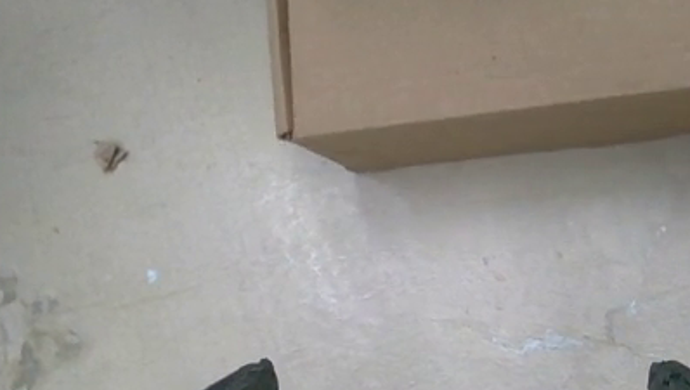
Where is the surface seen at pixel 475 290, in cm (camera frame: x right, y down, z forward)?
(4.5, 3.3, 25.6)

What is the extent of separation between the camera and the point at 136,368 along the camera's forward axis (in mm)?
311

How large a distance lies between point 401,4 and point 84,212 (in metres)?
0.182

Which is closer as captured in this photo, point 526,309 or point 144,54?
point 526,309

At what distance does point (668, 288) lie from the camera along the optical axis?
0.227 meters

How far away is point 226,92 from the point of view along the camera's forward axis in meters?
0.326

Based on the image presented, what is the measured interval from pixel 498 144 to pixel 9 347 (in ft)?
0.749

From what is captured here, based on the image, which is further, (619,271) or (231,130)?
(231,130)

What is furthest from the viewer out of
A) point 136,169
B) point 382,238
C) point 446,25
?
point 136,169

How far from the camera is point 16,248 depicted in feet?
1.165

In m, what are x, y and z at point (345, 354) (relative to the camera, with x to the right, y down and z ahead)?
(0.001, 0.057, 0.272)

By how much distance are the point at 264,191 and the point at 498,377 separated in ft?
0.389

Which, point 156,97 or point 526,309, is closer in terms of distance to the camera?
point 526,309

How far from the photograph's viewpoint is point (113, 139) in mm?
346

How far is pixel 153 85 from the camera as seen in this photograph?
0.344 meters

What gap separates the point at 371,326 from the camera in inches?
10.64

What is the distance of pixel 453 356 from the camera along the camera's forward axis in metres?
0.254

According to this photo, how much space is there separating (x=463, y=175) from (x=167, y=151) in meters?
0.132

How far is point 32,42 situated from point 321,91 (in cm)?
20.4

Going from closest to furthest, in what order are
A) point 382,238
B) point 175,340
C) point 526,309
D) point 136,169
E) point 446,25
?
point 446,25, point 526,309, point 382,238, point 175,340, point 136,169

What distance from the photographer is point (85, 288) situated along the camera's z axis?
332 mm

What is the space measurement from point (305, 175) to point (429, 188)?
0.051m

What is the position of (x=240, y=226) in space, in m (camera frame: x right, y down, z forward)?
(-0.040, 0.013, 0.306)
